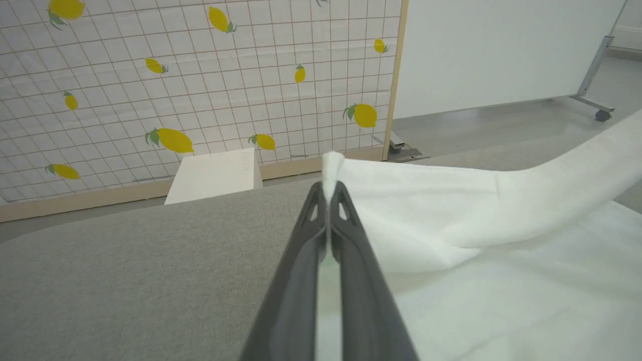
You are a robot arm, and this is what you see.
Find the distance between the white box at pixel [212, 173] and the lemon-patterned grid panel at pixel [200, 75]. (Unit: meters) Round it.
Approximately 0.27 metres.

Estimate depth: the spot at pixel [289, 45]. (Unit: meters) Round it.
Approximately 0.65 metres.

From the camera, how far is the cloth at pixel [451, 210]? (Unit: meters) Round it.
Approximately 0.19 metres.

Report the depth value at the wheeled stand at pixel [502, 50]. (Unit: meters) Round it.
Approximately 0.97 metres.

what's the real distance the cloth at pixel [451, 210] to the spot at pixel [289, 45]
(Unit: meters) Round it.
Approximately 0.61 metres.

